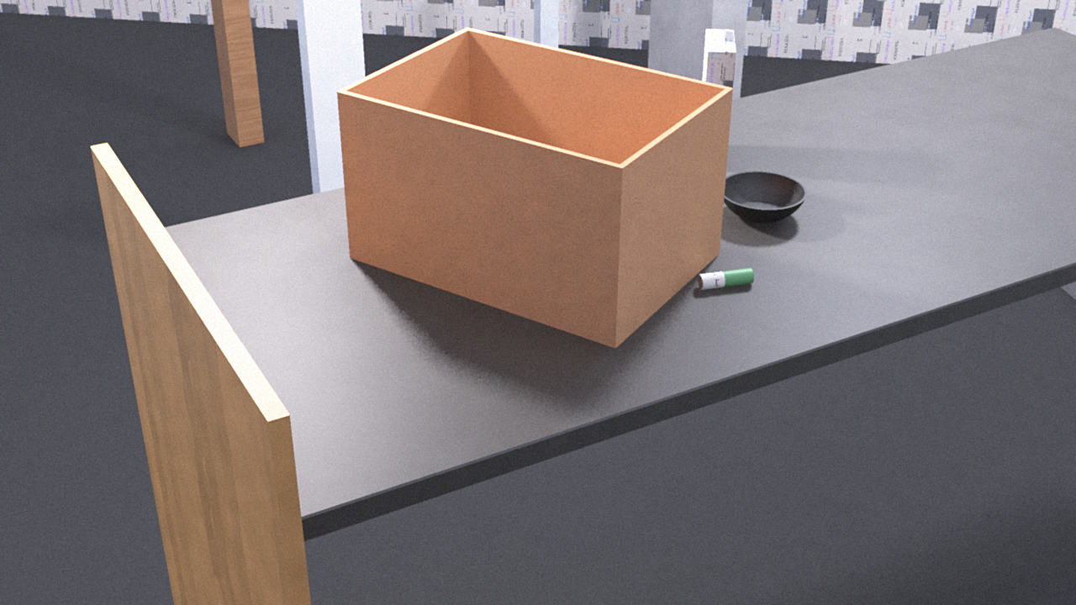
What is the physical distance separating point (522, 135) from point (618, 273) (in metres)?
0.39

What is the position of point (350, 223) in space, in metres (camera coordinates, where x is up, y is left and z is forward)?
(0.096, 0.228, 1.649)

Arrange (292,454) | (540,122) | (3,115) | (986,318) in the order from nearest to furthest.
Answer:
(292,454), (540,122), (986,318), (3,115)

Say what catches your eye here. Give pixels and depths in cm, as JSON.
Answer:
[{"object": "bowl", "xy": [763, 196], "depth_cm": 180.9}]

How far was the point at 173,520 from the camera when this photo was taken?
183.1 cm

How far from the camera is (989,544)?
2.56 m

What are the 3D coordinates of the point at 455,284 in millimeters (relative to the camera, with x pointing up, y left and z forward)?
(21, 98, 1596)

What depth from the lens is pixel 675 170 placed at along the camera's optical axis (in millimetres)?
1503

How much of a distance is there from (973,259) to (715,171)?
35.4 cm

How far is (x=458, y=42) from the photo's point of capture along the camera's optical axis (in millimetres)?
1734

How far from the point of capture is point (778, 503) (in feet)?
8.71

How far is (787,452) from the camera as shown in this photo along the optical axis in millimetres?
2798

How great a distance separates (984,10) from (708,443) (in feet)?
8.04

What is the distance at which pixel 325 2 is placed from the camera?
3.07 meters

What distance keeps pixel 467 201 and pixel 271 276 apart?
0.920 feet

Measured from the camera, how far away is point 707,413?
291.5cm

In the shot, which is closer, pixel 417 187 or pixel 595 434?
pixel 595 434

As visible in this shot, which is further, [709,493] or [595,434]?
[709,493]
